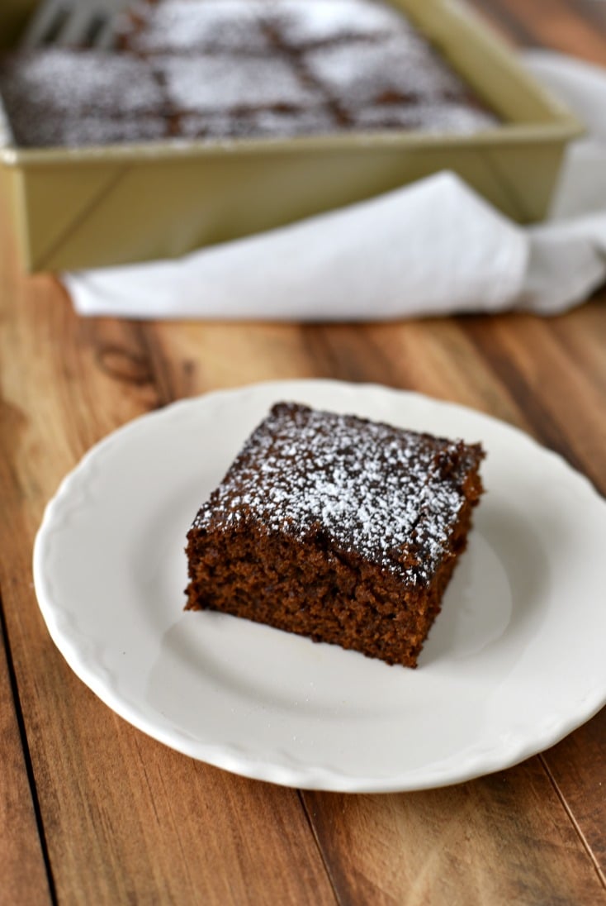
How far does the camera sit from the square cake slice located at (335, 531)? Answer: 400 mm
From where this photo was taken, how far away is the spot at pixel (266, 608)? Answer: 415 mm
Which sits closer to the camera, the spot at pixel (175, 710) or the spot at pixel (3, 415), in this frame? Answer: the spot at pixel (175, 710)
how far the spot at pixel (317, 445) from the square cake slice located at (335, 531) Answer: 34 mm
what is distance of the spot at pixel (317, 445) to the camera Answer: 425 mm
